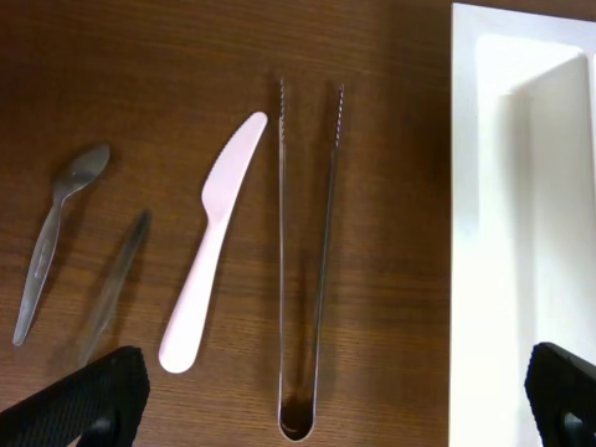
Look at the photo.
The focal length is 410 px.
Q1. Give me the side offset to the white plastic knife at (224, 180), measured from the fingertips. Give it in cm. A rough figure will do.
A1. 7 cm to the left.

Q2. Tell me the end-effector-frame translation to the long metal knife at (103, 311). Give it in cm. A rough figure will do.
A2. Go 14 cm to the left, 8 cm down and 12 cm forward.

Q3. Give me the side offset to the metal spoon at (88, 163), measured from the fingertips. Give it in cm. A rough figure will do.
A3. 16 cm to the left.

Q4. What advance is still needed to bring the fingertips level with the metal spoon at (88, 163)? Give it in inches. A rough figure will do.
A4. 7 in more.

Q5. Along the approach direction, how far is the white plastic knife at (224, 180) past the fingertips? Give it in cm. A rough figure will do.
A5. 18 cm.

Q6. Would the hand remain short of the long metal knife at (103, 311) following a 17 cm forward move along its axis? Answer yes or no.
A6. No.

